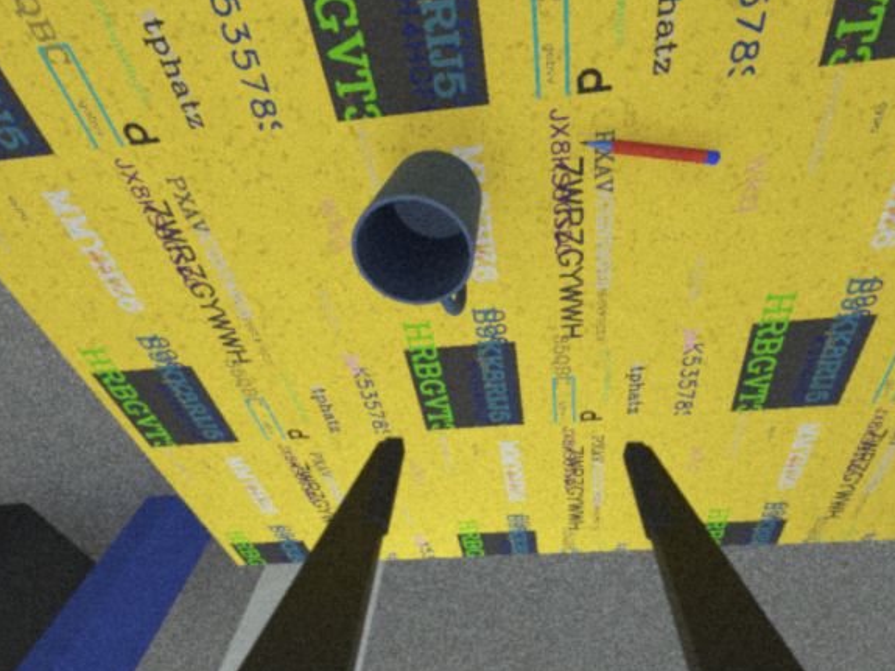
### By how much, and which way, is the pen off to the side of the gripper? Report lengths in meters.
right 0.118 metres

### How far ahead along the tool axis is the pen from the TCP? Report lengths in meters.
0.251 metres

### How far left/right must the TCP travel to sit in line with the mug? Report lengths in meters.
left 0.072 metres

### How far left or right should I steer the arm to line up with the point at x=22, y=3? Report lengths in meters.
left 0.335 metres

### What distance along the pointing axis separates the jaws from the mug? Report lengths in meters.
0.261 metres

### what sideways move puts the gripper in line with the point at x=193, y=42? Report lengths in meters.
left 0.224 metres

